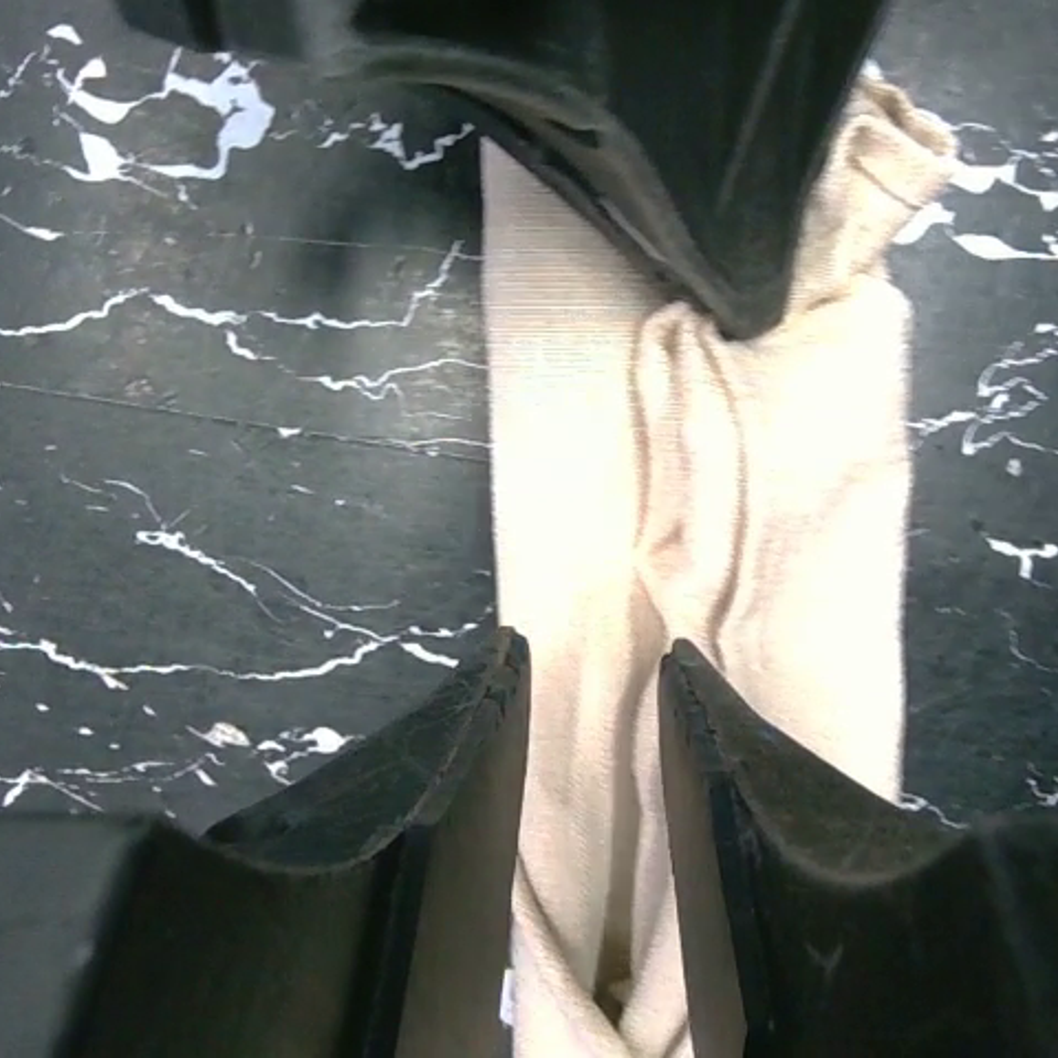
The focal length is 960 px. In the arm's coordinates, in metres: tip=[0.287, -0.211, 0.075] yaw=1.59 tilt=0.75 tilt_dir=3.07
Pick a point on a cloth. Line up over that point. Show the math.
Cloth: at (702, 474)
Where the gripper would land: (573, 590)
Error right in the picture ≈ 0.025 m
Error up in the picture ≈ 0.025 m
Picture right, in the arm's axes = (cos(yaw), sin(yaw)) = (cos(1.59), sin(1.59)) = (-0.019, 1.000)
Picture up, in the arm's axes = (-sin(yaw), cos(yaw)) = (-1.000, -0.019)
Move = error right × picture right + error up × picture up = 0.025 × (-0.019, 1.000) + 0.025 × (-1.000, -0.019) = (-0.025, 0.025) m
Target = tip + move = (0.287, -0.211) + (-0.025, 0.025) = (0.262, -0.186) m
Distance to move = √((-0.025)² + 0.025²) = 0.035 m
Lined up to begin with (within 0.02 m)? 0.035 ≥ 0.02, so no
